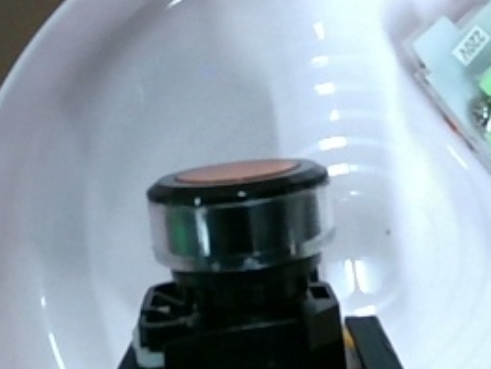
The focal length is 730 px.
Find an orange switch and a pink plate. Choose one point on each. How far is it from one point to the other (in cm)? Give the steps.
Orange switch: at (237, 265), depth ≈ 12.7 cm
Pink plate: at (66, 195), depth ≈ 17.4 cm
Offset across the image ≈ 4.6 cm
Depth offset = 17.4 − 12.7 = 4.7 cm
Total distance = √(offset across the image² + depth offset²) = √(4.6² + 4.7²) = 6.6 cm
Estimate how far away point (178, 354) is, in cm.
12.7
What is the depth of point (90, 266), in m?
0.178
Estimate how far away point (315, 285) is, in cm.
13.8
